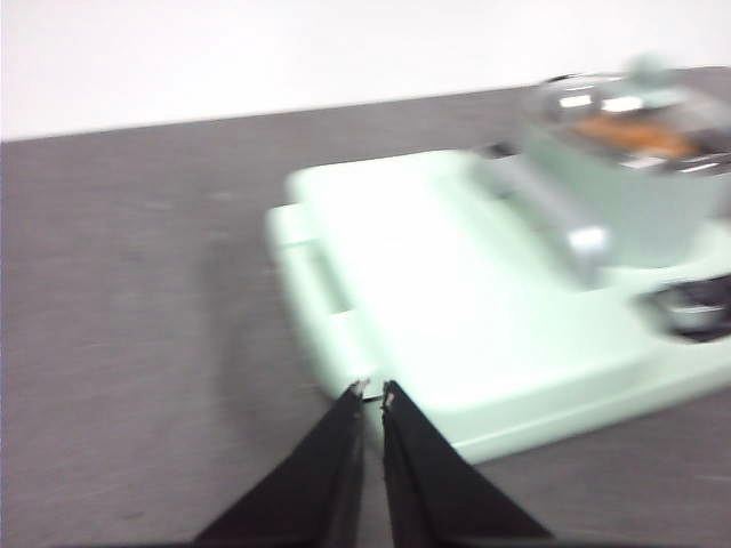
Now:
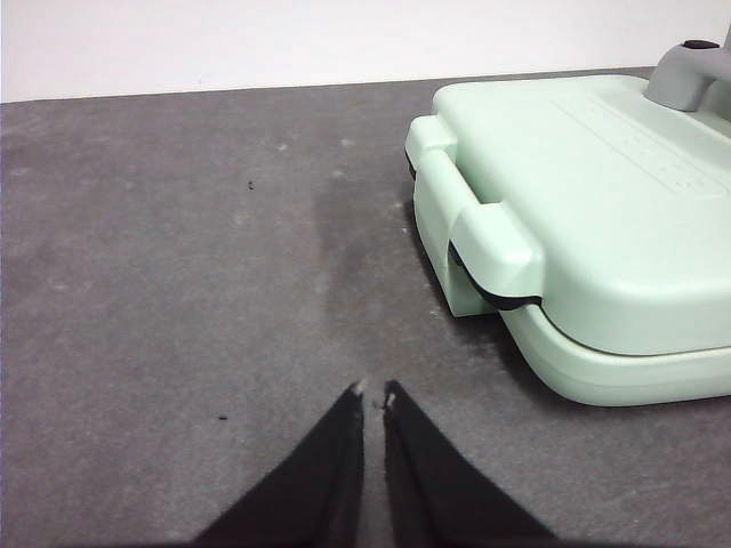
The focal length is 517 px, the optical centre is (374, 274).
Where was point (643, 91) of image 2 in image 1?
[465, 175]
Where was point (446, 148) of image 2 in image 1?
[303, 246]
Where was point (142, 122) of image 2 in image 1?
[6, 182]
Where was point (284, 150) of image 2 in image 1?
[161, 209]
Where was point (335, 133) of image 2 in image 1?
[210, 184]
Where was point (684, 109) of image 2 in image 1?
[492, 198]
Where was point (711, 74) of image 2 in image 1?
[505, 182]
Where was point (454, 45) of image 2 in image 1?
[318, 77]
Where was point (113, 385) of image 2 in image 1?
[32, 498]
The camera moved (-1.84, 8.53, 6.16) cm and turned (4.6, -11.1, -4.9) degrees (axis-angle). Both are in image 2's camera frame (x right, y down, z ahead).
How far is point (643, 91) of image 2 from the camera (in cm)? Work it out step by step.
Match in image 1: (465, 175)
Lens distortion: small
Corrected for the turn = (465, 175) rotated by (-4.6, 11.1, 4.9) degrees = (578, 226)
Disparity in y = 226 - 91 = 135 px
Pixels from centre = 226 - 274 = -48 px
Depth = (focal length · move down - pixels from centre · move ahead) / disparity = (517 · 8.53 - (-48) · 6.16) / 135 = (4410.01 - (-295.68)) / 135 = 4705.69 / 135 = 34.9 cm
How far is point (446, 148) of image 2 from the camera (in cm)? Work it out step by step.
Match in image 1: (303, 246)
Lens distortion: small
Corrected for the turn = (303, 246) rotated by (-4.6, 11.1, 4.9) degrees = (404, 286)
Disparity in y = 286 - 148 = 138 px
Pixels from centre = 286 - 274 = 12 px
Depth = (focal length · move down - pixels from centre · move ahead) / disparity = (517 · 8.53 - 12 · 6.16) / 138 = (4410.01 - 73.92) / 138 = 4336.09 / 138 = 31.4 cm
